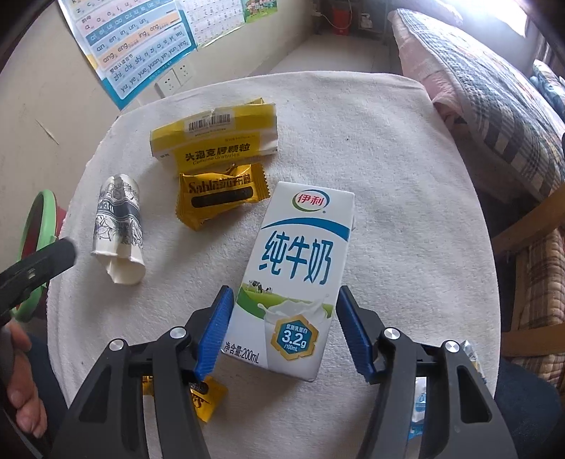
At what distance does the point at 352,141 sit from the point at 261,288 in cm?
16.7

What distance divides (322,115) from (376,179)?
3.94 inches

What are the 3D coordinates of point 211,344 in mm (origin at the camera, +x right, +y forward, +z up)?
(-29, 77, -46)

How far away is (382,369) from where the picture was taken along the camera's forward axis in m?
0.059

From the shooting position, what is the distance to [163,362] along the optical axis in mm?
56

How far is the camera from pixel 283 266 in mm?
114

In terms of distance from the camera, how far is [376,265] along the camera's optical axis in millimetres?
148

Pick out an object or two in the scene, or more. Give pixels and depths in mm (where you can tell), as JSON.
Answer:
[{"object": "towel-covered table", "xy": [391, 157], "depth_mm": 186}, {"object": "wooden chair", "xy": [533, 228]}, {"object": "blue-white wrapper", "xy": [423, 400]}]

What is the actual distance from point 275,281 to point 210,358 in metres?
0.052

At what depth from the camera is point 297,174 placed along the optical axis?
18.7 cm

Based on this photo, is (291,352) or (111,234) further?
(111,234)

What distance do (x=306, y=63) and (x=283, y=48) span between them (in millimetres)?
219

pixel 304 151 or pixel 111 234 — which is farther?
pixel 304 151

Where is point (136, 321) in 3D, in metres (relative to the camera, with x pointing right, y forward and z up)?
(-0.128, 0.149, -0.079)

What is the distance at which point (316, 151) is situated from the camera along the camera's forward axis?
0.197 m

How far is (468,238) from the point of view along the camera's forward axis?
0.477ft

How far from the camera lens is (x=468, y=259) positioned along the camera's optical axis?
13.8cm

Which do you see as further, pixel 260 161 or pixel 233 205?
pixel 260 161
